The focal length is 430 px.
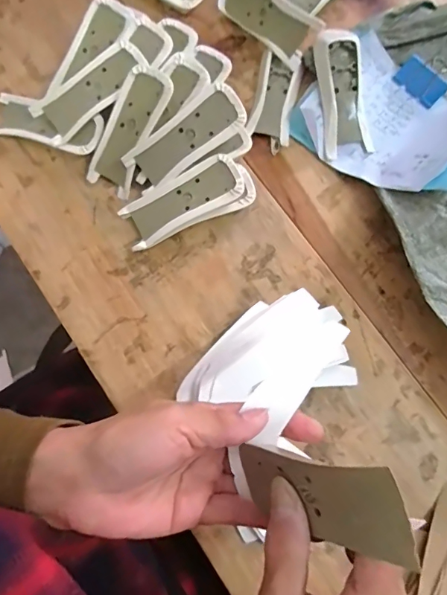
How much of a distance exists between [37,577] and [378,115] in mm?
470

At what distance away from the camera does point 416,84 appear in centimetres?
44.1

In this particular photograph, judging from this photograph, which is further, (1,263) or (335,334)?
(1,263)

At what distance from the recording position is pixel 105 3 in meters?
0.424

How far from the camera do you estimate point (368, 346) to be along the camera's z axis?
39.2 centimetres

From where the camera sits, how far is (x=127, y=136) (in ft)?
1.328

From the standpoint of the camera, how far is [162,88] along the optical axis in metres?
0.392

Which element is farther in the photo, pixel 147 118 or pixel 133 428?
pixel 147 118

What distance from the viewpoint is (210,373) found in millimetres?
362

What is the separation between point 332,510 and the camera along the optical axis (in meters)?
0.204

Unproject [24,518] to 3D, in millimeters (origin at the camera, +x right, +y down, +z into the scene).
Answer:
(-101, 113, 217)

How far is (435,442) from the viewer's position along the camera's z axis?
374 millimetres

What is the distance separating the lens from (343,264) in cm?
41.1

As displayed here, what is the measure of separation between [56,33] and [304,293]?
1.253 ft

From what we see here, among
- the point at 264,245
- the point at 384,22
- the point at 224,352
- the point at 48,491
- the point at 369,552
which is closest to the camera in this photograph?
the point at 369,552

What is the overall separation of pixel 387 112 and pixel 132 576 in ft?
1.542

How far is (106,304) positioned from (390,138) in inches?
12.93

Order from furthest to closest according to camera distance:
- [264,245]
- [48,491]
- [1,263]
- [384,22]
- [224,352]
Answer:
[1,263]
[384,22]
[264,245]
[224,352]
[48,491]

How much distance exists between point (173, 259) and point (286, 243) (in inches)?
4.34

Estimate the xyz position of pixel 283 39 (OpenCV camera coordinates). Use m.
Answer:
(0.062, -0.269, 0.443)

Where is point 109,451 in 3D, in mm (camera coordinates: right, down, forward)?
(-60, 82, 225)

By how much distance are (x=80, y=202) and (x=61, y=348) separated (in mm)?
183

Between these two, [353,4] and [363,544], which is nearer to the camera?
[363,544]
